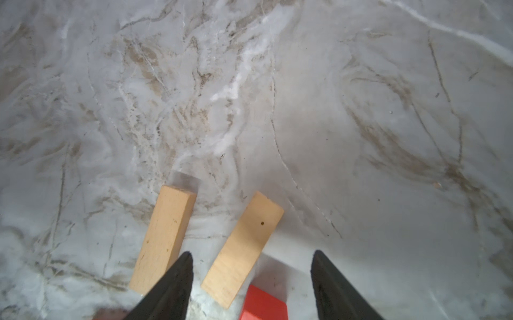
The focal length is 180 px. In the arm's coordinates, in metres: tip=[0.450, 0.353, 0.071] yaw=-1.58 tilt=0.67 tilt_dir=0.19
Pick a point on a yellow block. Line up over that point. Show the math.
Yellow block: pixel (257, 223)
Spot straight below the gripper: (258, 244)
Error right in the picture ≈ 0.000 m
Error up in the picture ≈ 0.013 m
Picture right, in the arm's axes = (cos(yaw), sin(yaw)) = (cos(-1.58), sin(-1.58)) = (-0.009, -1.000)
Picture up, in the arm's axes = (-sin(yaw), cos(yaw)) = (1.000, -0.009)
Move = error right × picture right + error up × picture up = 0.000 × (-0.009, -1.000) + 0.013 × (1.000, -0.009) = (0.013, 0.000) m
Goal = tip + move = (0.450, 0.353) + (0.013, 0.000) = (0.463, 0.353) m
Length of the move = √(0.013² + 0.000²) = 0.013 m
Lined up already (within 0.02 m)? 0.013 < 0.02, so yes
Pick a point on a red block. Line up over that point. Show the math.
Red block: pixel (262, 307)
Spot straight below the gripper: (258, 244)
Error right in the picture ≈ 0.003 m
Error up in the picture ≈ -0.035 m
Picture right, in the arm's axes = (cos(yaw), sin(yaw)) = (cos(-1.58), sin(-1.58)) = (-0.009, -1.000)
Picture up, in the arm's axes = (-sin(yaw), cos(yaw)) = (1.000, -0.009)
Move = error right × picture right + error up × picture up = 0.003 × (-0.009, -1.000) + (-0.035) × (1.000, -0.009) = (-0.035, -0.003) m
Goal = tip + move = (0.450, 0.353) + (-0.035, -0.003) = (0.415, 0.350) m
Length of the move = √((-0.035)² + (-0.003)²) = 0.035 m
Lined up already (within 0.02 m)? 0.035 ≥ 0.02, so no
